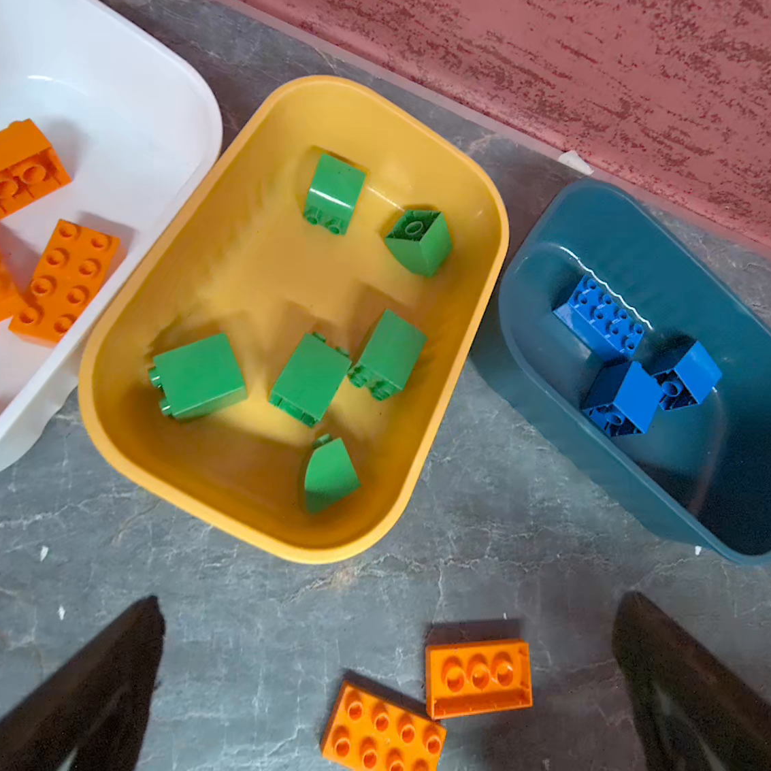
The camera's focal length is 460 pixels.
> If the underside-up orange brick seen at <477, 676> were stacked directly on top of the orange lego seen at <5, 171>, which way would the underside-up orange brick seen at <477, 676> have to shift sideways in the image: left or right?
left
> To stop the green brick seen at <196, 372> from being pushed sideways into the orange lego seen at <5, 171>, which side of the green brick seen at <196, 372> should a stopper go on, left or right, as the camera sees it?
left
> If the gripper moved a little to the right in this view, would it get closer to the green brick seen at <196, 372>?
no
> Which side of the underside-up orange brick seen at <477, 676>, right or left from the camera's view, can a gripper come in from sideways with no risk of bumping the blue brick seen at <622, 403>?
left
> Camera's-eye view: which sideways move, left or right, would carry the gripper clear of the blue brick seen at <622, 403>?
left
